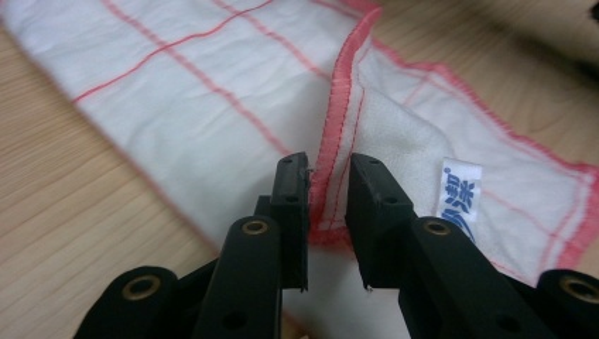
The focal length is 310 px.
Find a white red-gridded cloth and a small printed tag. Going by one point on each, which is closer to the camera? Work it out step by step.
White red-gridded cloth: at (219, 85), depth ≈ 13.5 cm
Small printed tag: at (461, 173), depth ≈ 11.0 cm
Compare the depths: 11.0 < 13.5
Closer: small printed tag
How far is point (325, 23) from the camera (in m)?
0.164
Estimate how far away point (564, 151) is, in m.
0.151
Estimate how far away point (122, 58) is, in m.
0.135
